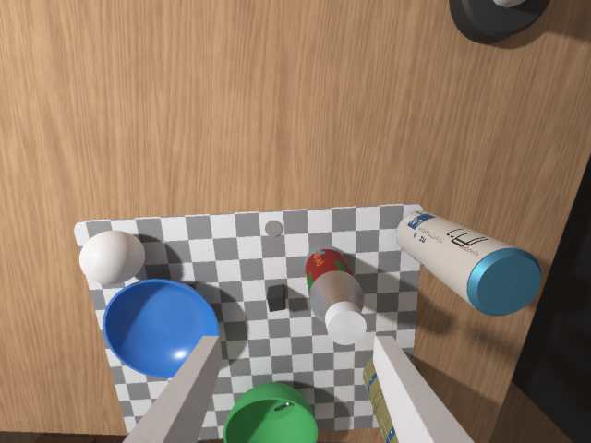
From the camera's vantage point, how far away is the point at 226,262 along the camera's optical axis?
0.314 m

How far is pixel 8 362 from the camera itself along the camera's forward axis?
1.110ft

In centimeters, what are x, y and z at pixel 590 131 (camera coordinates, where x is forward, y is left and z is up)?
(29.2, -32.8, 10.0)

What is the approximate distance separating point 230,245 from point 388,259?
19.1 centimetres

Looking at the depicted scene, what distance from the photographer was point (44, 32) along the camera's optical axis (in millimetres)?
251

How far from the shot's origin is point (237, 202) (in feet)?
0.977

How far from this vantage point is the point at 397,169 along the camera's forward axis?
0.295 metres

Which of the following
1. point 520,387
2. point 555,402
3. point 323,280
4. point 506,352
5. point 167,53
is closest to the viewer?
point 323,280

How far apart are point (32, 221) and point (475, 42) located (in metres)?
0.511

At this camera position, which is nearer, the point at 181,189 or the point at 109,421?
the point at 181,189

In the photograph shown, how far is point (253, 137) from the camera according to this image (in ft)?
0.922

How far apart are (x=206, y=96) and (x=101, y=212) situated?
6.91 inches

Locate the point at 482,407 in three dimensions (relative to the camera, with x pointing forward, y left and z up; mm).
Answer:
(384, -273, -272)

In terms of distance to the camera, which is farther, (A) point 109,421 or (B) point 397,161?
(A) point 109,421

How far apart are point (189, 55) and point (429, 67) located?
0.798 feet

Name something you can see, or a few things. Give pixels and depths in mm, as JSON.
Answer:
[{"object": "coin", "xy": [272, 228], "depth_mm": 304}, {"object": "can", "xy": [471, 263], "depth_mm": 188}, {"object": "ball", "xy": [112, 257], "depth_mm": 254}, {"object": "block", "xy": [276, 298], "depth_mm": 297}, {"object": "bolt", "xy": [283, 406], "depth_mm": 358}, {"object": "bottle", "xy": [335, 294], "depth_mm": 217}]

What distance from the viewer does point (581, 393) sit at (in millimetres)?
431

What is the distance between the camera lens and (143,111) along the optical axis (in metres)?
0.271
